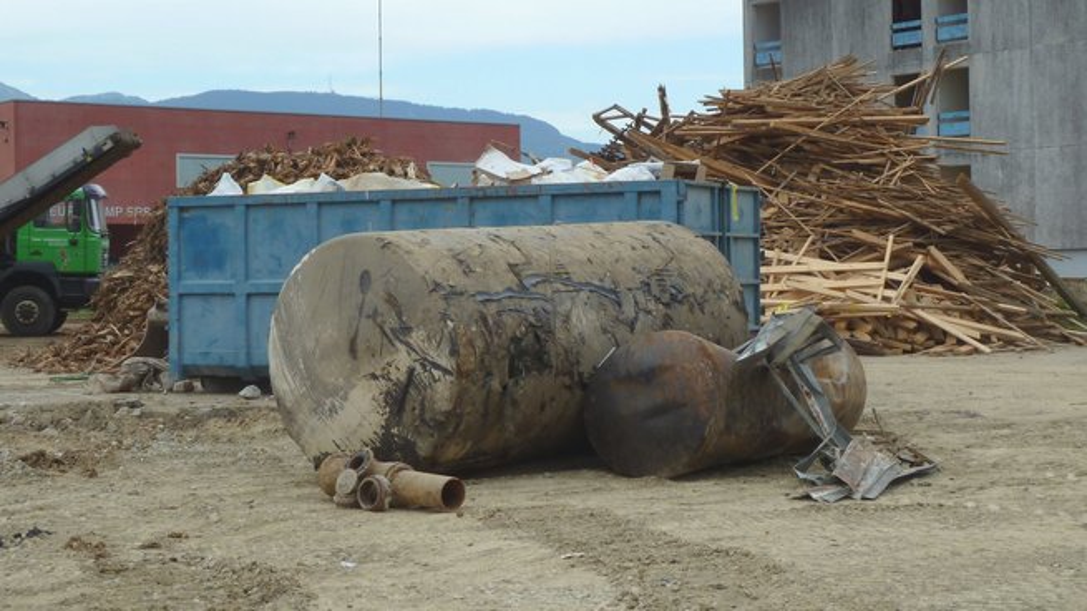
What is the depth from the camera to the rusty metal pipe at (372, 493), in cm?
882.8
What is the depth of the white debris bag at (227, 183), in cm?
1675.0
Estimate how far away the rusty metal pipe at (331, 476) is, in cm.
928.9
